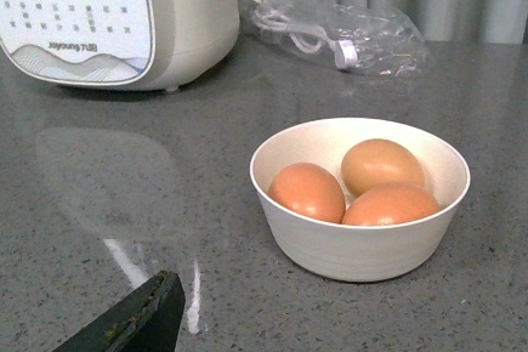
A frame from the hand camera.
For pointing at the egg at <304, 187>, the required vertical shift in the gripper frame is down.
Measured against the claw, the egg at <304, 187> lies left.
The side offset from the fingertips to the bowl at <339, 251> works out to 0.2 inches to the left.
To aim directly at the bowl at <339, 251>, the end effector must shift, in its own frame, down.
